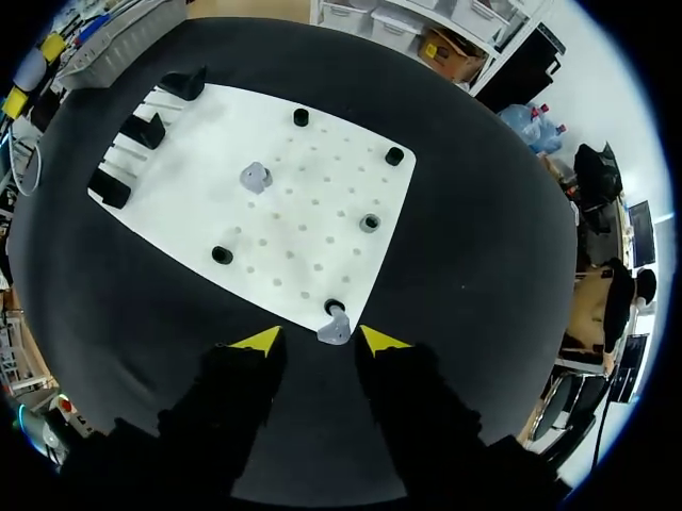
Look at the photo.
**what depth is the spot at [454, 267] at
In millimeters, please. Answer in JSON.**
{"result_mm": 166}

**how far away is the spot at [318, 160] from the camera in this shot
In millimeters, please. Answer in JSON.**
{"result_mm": 159}

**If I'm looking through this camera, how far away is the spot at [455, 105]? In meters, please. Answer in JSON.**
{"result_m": 0.196}

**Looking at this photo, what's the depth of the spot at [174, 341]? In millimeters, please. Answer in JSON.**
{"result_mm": 133}

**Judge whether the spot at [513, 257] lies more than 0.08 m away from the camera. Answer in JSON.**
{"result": true}

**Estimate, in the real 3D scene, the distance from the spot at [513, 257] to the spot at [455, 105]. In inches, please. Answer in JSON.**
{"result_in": 7.2}

